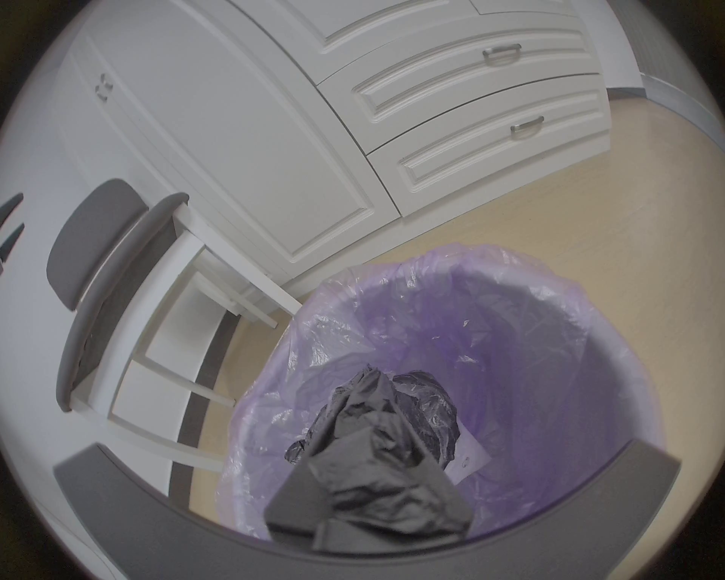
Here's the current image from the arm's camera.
How far is pixel (297, 227) from where the picture was taken?
Answer: Roughly 50.7 cm from the viewpoint.
How far is pixel (289, 304) from where the picture was taken?
Answer: Approximately 35.5 cm.
Please report the distance between the lens and pixel (417, 193).
Answer: The depth is 44.3 cm.
I need the actual distance from pixel (289, 304) to pixel (291, 401), not the on-screen one.
Answer: Around 24.0 cm.
Estimate the distance from the camera to pixel (247, 249).
Answer: Around 55.1 cm.
Is pixel (270, 365) in front of pixel (390, 176), as seen from the camera?
Answer: yep
